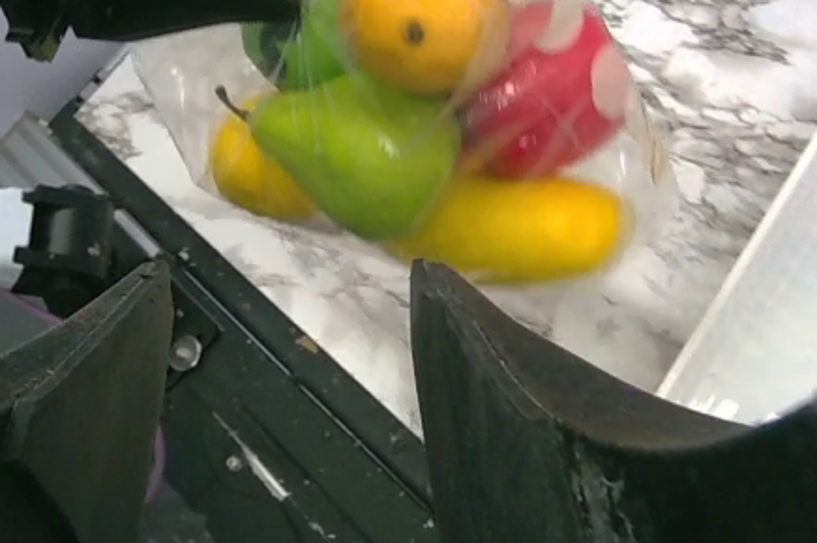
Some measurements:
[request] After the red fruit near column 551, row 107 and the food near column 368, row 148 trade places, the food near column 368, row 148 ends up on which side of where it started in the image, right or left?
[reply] right
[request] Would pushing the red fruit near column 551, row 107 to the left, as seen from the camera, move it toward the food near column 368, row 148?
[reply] yes
